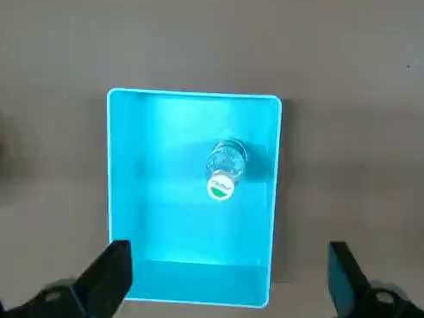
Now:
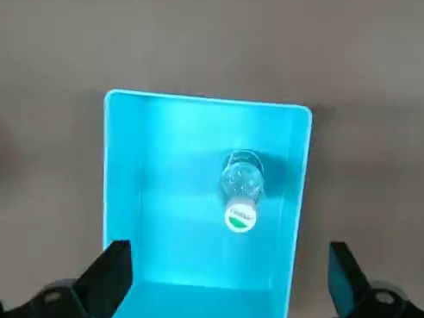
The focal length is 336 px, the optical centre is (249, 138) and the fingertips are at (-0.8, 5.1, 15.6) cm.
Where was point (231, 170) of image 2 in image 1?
[216, 153]
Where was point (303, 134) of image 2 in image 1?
[275, 121]
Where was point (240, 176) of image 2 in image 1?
[223, 158]
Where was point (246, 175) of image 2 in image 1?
[229, 157]
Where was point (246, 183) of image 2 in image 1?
[230, 166]
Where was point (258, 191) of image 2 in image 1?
[241, 173]
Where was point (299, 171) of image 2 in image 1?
[274, 154]
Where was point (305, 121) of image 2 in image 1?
[276, 109]
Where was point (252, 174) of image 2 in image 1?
[235, 157]
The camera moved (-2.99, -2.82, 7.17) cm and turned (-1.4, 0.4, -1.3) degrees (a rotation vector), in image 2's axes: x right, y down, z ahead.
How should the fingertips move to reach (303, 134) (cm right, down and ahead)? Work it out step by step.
Match in image 1: (275, 121)
Lens distortion: small
Without the rotation = (275, 121) rotated by (1.4, -0.4, 1.3) degrees = (273, 113)
Shift in x = 273 − 303 = -30 px
Pixels from centre = 273 − 249 = 24 px
Depth = (focal length × move right − pixels from centre × move ahead) / shift = (336 × (-2.99) − 24 × 7.17) / (-30) = (-1004.64 − 172.08) / (-30) = -1176.72 / (-30) = 39.2 cm
Right of the camera = (x − centre x) × depth / focal length = (303 − 249) × 39.2 / 336 = 6.3 cm
Down from the camera = (y − centre y) × depth / focal length = (134 − 138) × 39.2 / 336 = -0.5 cm
Offset = (right, down, depth) − fingertips = (6.3, -0.5, 39.2) − (-0.8, 5.1, 15.6) = (7.1, -5.6, 23.6) cm
If I closed now, would that point be between the fingertips? no
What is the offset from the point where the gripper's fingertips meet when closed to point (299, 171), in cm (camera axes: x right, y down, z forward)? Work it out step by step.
Match in image 1: (274, 154)
Lens distortion: small
Without the rotation = (274, 154) rotated by (1.4, -0.4, 1.3) degrees = (271, 146)
Shift in x = 271 − 299 = -28 px
Pixels from centre = 271 − 249 = 22 px
Depth = (focal length × move right − pixels from centre × move ahead) / shift = (336 × (-2.99) − 22 × 7.17) / (-28) = (-1004.64 − 157.74) / (-28) = -1162.38 / (-28) = 41.5 cm
Right of the camera = (x − centre x) × depth / focal length = (299 − 249) × 41.5 / 336 = 6.2 cm
Down from the camera = (y − centre y) × depth / focal length = (171 − 138) × 41.5 / 336 = 4.1 cm
Offset = (right, down, depth) − fingertips = (6.2, 4.1, 41.5) − (-0.8, 5.1, 15.6) = (7.0, -1.0, 25.9) cm
If I closed now, would that point be between the fingertips? no
